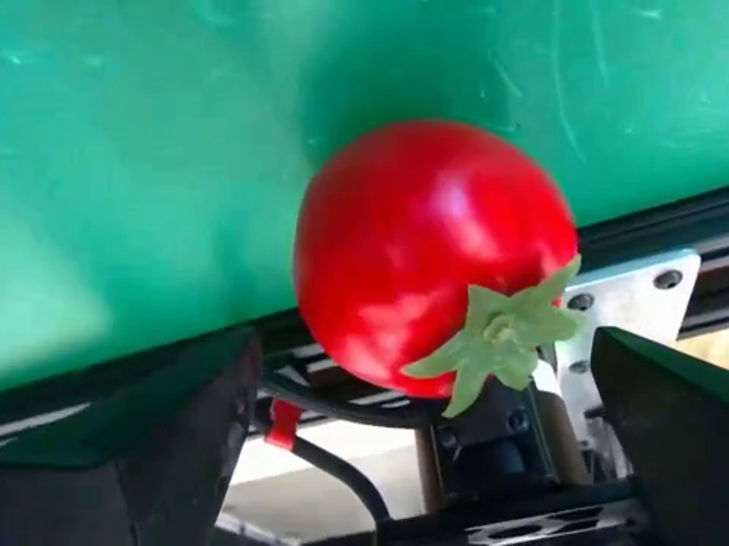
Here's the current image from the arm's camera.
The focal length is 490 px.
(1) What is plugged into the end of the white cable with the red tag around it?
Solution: The cable with the red tag is black, not white, and I can't see anything plugged into its end.
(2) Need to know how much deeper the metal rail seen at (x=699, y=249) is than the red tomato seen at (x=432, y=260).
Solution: The gap is 8 cm.
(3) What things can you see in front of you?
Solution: Tomato, green surface, black cables, metal bracket, dark rails
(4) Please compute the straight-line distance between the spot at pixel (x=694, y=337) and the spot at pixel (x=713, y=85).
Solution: My estimate is 13 cm.
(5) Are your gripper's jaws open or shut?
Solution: Open
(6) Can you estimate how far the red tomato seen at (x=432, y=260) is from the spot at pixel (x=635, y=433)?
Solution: That's roughly 5 cm.
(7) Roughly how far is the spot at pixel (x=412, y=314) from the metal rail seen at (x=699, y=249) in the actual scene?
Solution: It comes to 14 cm.
